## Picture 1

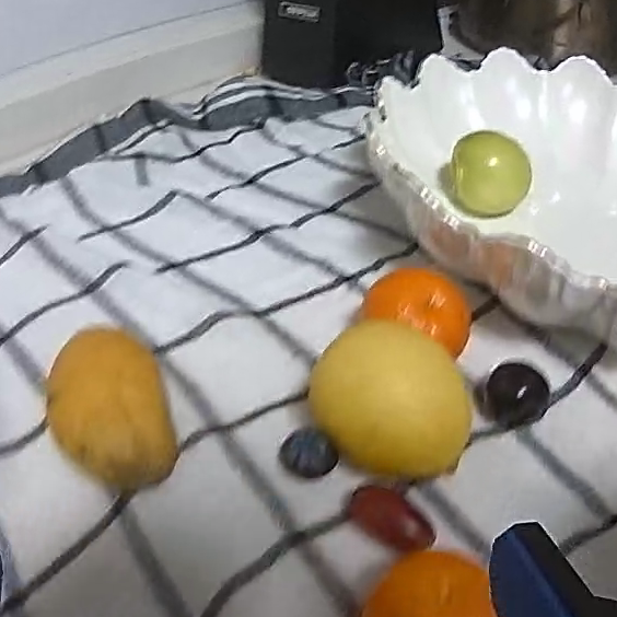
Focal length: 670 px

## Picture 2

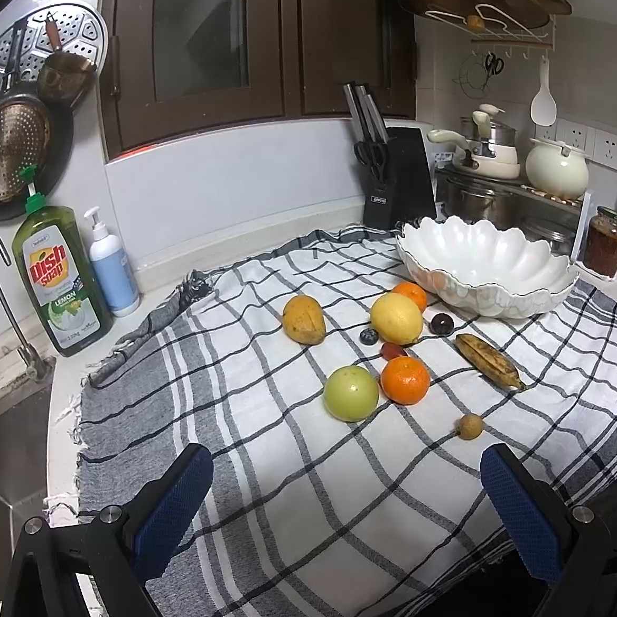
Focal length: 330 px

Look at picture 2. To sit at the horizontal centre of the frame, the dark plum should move left.
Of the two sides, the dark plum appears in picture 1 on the right.
